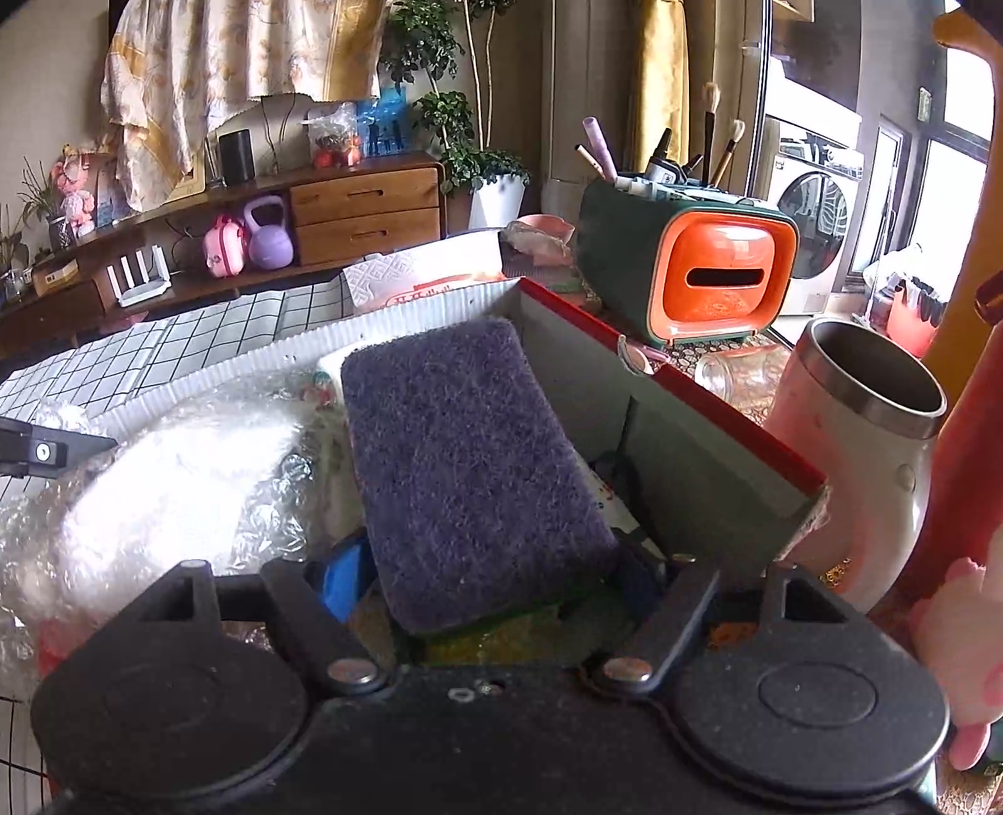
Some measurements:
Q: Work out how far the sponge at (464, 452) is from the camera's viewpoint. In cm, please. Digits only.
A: 14
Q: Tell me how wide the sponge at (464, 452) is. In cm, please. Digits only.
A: 7
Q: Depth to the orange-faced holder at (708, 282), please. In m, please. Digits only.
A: 0.37
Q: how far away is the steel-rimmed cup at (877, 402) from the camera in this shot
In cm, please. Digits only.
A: 14
